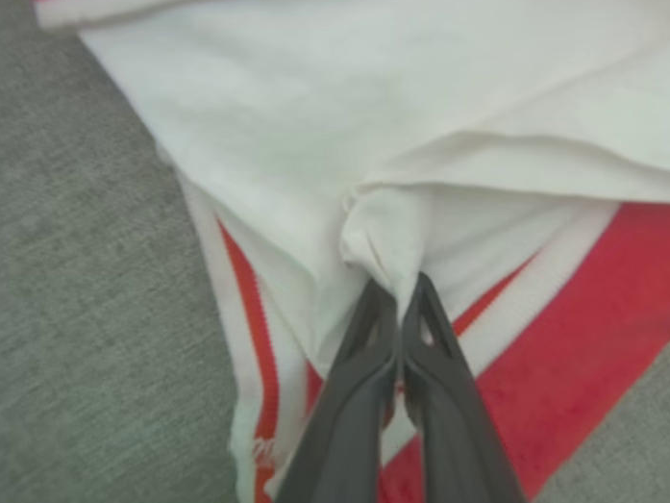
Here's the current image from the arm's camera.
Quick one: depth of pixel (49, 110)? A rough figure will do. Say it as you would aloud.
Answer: ten centimetres
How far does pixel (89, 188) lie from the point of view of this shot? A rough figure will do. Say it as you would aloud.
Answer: ten centimetres
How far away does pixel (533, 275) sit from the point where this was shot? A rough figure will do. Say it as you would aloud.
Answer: ten centimetres
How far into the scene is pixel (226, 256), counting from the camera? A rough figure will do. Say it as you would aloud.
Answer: ten centimetres
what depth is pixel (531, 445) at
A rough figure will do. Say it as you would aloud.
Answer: eleven centimetres
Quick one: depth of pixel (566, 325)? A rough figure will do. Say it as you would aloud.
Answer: ten centimetres
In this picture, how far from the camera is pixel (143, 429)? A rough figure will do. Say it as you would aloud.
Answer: ten centimetres
